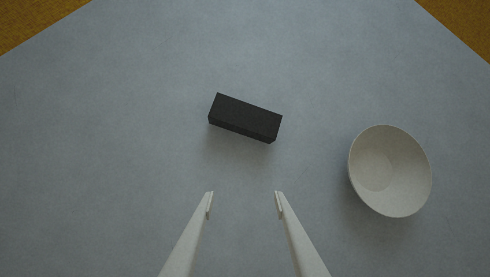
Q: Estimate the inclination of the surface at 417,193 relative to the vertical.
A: 38°
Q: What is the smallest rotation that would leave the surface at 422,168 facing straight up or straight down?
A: 56°
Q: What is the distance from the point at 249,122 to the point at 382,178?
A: 27.8 cm
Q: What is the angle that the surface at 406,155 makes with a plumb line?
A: 47°
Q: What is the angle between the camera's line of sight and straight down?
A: 14°
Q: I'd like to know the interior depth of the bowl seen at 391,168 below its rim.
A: 3.8 cm
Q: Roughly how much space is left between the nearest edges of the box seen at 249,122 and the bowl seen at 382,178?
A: 12.7 cm
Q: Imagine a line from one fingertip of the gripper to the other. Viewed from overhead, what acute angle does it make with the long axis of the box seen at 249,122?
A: 18°
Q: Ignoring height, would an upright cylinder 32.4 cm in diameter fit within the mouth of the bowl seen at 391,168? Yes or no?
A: no
